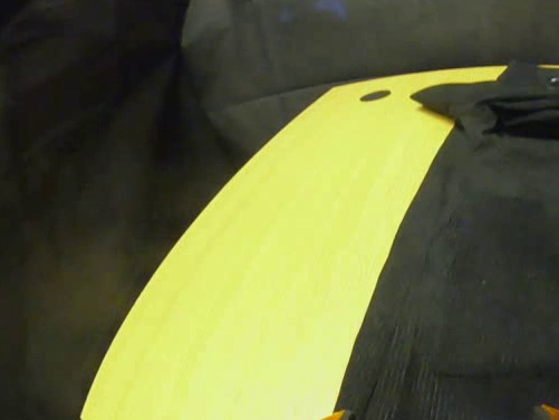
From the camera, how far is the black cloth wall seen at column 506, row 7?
504mm
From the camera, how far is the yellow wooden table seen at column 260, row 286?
256mm
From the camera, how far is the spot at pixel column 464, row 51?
611mm
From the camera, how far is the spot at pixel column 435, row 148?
319mm
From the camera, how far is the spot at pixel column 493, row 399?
112mm
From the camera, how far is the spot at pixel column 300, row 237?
285mm
